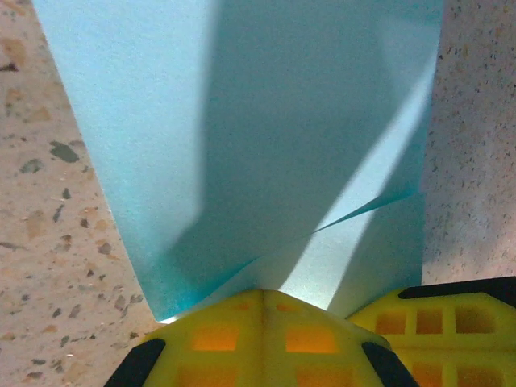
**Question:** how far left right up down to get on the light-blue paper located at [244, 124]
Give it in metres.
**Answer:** left 0.005 meters, up 0.053 meters

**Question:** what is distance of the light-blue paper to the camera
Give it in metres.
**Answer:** 0.076 meters

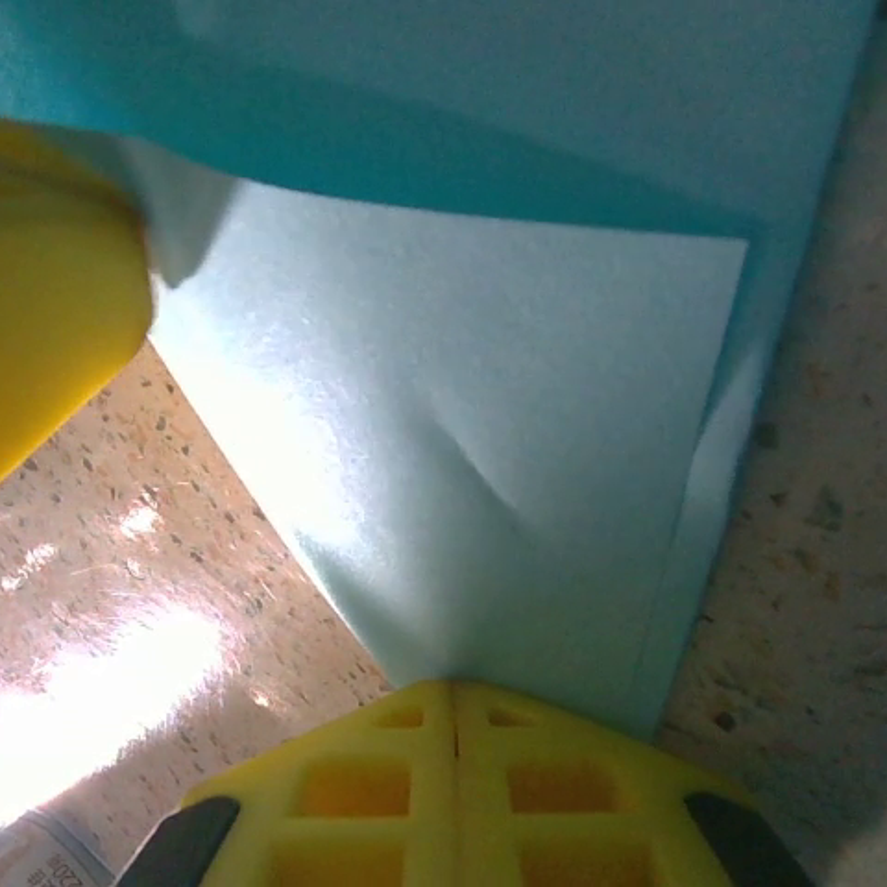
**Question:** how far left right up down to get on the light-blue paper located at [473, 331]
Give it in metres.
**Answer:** right 0.001 meters, up 0.052 meters

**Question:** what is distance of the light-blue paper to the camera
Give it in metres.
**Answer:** 0.069 meters

